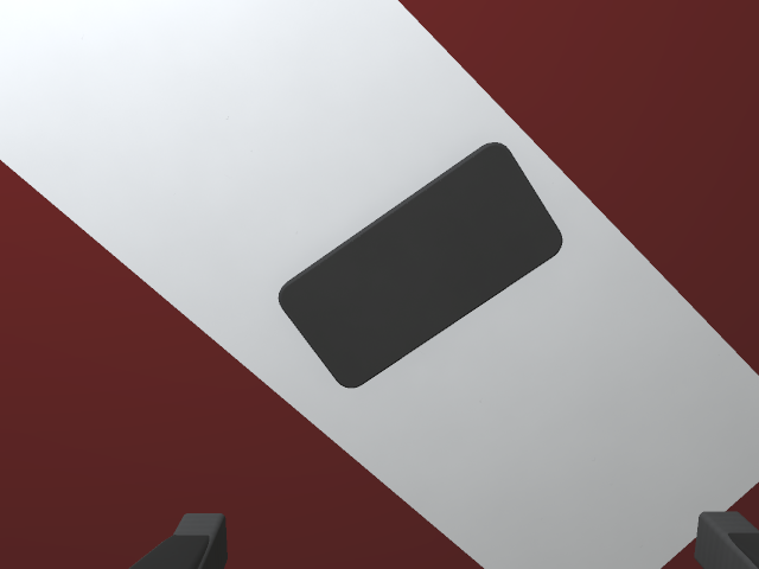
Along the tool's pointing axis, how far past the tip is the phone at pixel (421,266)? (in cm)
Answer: 22.0 cm
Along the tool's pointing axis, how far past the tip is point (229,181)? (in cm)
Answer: 22.5 cm
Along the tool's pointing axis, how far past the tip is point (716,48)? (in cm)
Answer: 23.1 cm
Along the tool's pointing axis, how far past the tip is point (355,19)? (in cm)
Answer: 22.5 cm
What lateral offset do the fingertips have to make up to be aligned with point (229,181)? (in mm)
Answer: left 100 mm
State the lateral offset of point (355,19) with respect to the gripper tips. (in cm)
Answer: left 2.7 cm
